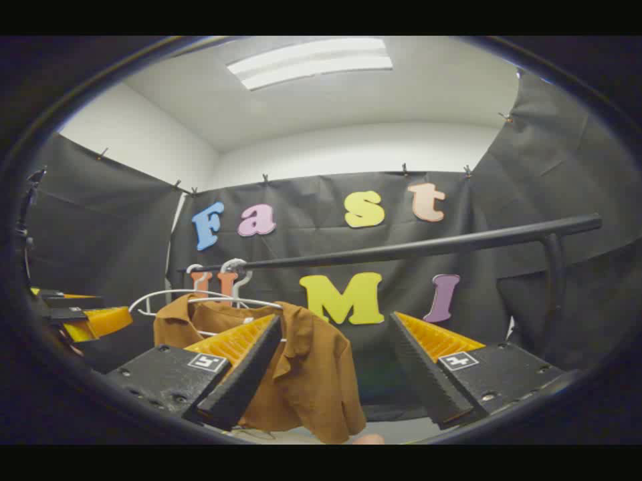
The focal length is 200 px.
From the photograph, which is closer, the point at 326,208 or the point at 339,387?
the point at 339,387

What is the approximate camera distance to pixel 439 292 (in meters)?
0.76

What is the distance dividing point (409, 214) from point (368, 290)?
44.7cm

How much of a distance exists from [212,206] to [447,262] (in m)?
1.24

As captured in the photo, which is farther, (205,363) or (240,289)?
(240,289)

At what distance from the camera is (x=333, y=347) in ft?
1.06

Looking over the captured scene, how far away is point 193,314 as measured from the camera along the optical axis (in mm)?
314

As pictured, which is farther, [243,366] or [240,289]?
[240,289]

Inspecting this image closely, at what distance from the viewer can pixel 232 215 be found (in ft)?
3.24

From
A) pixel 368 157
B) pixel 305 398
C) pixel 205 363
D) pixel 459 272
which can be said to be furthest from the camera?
pixel 368 157

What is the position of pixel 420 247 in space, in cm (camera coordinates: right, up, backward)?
(8.5, -0.5, -15.9)

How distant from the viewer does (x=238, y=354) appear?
0.08 m

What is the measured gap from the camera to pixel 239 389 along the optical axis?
56mm

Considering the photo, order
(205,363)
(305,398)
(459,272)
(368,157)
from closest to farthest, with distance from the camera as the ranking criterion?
1. (205,363)
2. (305,398)
3. (459,272)
4. (368,157)

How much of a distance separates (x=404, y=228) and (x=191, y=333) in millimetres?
900

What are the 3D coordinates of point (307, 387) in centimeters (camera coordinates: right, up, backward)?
(-3.2, -31.6, -28.2)

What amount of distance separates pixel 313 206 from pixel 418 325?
923mm

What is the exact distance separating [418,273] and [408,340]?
2.711 feet

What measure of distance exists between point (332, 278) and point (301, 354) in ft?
1.94

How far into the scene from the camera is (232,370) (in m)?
0.07

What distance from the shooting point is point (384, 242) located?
88.0 centimetres

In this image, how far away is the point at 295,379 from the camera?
29.3cm

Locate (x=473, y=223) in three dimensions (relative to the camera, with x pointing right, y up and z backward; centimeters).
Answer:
(76.1, 11.9, -78.9)
